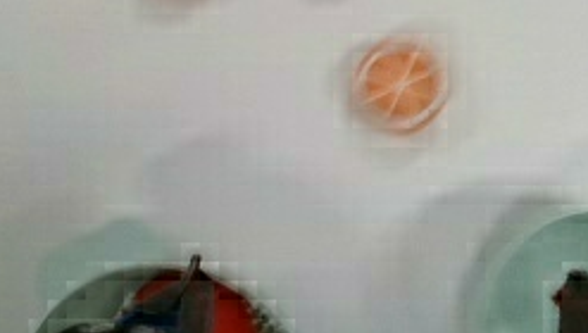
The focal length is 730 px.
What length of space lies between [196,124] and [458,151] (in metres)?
0.170

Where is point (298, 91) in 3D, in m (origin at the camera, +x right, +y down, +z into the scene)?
(0.003, -0.048, 0.477)

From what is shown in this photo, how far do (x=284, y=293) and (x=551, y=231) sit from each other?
0.173 m

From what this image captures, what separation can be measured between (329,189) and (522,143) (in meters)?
0.128

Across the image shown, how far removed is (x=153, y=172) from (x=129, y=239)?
44 mm

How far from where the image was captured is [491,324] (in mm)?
488

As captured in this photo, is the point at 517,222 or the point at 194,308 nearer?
the point at 194,308

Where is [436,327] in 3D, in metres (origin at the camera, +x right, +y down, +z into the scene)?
(0.091, 0.104, 0.489)

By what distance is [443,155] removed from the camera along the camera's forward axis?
488mm

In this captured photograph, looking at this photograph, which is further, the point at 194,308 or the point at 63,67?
the point at 63,67

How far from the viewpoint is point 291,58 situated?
476 millimetres

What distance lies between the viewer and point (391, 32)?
48.4 cm

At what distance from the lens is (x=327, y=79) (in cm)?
48.0

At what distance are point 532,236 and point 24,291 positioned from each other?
0.321 metres

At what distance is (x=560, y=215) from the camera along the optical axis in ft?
1.639

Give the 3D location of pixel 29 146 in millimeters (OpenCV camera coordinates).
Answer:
(-162, -12, 445)

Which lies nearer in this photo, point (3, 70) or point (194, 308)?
point (194, 308)

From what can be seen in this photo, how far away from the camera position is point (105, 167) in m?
0.456

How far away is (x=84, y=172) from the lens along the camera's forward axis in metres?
0.452

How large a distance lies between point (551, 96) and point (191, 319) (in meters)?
0.413

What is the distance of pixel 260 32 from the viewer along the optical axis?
47.3 cm
